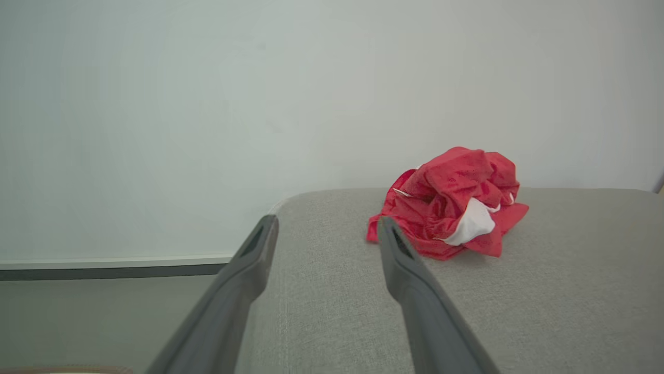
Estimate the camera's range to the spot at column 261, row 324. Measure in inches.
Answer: 11.7
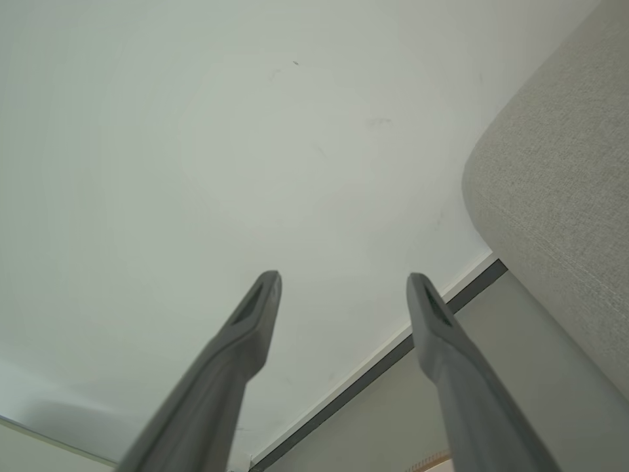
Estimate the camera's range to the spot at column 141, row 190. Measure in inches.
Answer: 25.2
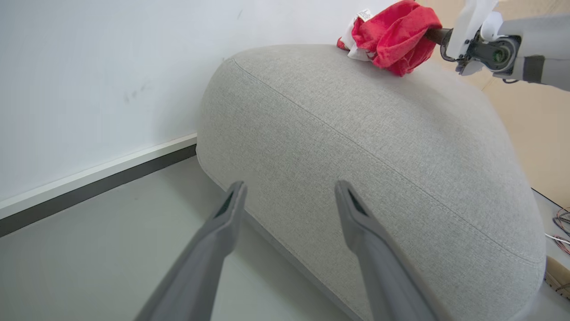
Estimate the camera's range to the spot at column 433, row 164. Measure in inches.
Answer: 10.2
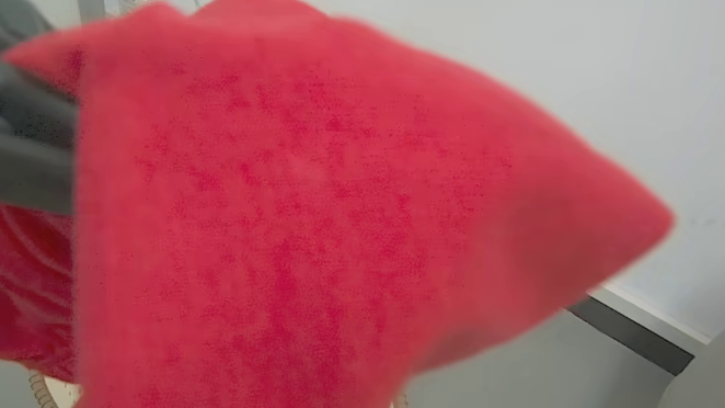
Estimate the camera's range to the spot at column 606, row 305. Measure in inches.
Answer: 28.6
